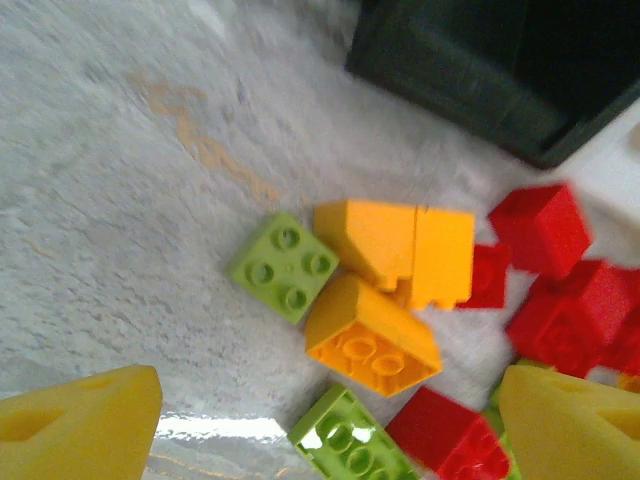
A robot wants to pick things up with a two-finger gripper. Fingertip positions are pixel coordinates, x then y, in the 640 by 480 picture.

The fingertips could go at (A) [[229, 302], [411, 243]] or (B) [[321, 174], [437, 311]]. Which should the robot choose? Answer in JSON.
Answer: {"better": "B", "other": "finger_hits_object"}

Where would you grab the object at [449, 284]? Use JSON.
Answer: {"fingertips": [[288, 365], [376, 187]]}

